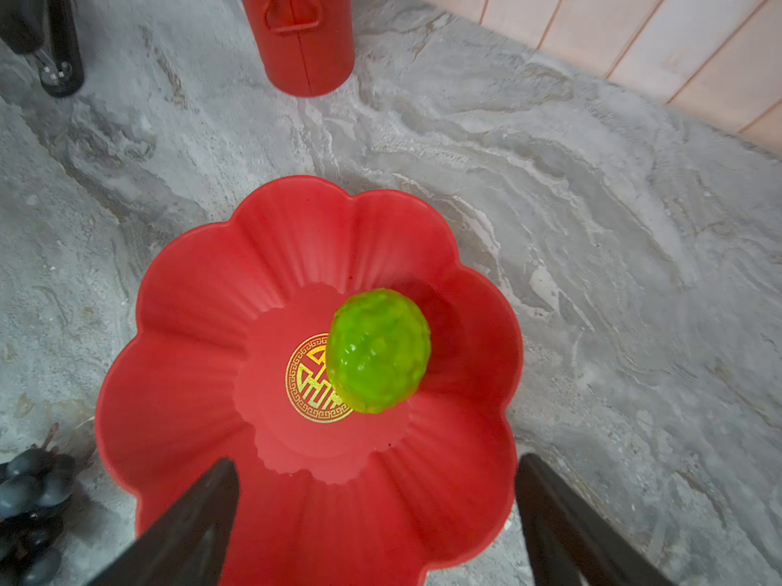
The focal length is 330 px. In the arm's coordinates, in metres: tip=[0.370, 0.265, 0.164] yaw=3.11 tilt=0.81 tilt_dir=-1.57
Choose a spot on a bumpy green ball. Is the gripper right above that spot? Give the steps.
Bumpy green ball: pixel (379, 349)
Going straight down, the gripper lands at: (376, 436)
Error right in the image: about 0.003 m
Error up in the image: about 0.046 m
Image right, in the arm's axes = (cos(yaw), sin(yaw)) = (cos(3.11), sin(3.11)) = (-1.000, 0.032)
Image up, in the arm's axes = (-sin(yaw), cos(yaw)) = (-0.032, -1.000)
Move = error right * image right + error up * image up = 0.003 * (-1.000, 0.032) + 0.046 * (-0.032, -1.000) = (-0.004, -0.046) m
Goal = tip + move = (0.370, 0.265) + (-0.004, -0.046) = (0.366, 0.219) m
Distance to move = sqrt((-0.004)^2 + (-0.046)^2) = 0.046 m
Lined up (within 0.02 m)? 0.046 >= 0.02, so no
